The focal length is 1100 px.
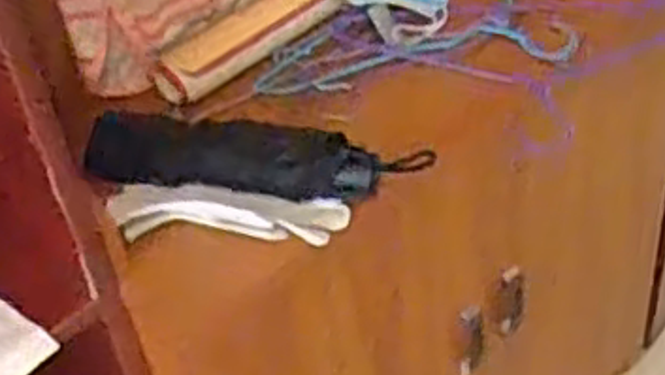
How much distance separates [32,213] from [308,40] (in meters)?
0.372

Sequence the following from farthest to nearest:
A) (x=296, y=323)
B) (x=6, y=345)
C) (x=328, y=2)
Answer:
(x=328, y=2), (x=296, y=323), (x=6, y=345)

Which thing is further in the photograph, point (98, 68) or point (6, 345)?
point (98, 68)

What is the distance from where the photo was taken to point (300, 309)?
1.034 m

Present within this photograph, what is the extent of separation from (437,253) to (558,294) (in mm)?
311

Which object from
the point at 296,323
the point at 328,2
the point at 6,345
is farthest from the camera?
the point at 328,2

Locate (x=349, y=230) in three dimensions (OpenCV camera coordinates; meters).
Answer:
(0.016, 0.041, 1.026)

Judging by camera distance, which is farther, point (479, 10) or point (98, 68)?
point (479, 10)

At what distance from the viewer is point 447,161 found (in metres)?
1.073

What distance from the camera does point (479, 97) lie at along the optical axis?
1071 mm

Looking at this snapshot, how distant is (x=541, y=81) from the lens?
108.5cm

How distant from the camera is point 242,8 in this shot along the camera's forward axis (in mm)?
1161

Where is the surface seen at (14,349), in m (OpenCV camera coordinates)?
(-0.266, 0.136, 0.926)

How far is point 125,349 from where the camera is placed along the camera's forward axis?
3.323ft

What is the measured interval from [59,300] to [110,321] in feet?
0.207

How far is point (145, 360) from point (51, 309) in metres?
0.135

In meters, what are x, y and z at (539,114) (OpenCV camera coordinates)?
(0.208, -0.073, 1.095)

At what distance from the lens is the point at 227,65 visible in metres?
1.136

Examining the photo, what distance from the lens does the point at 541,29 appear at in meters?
1.133

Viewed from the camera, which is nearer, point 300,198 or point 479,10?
point 300,198

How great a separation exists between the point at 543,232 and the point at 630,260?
1.049 ft

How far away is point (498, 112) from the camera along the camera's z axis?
107.8 cm

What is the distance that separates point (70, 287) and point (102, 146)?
6.36 inches
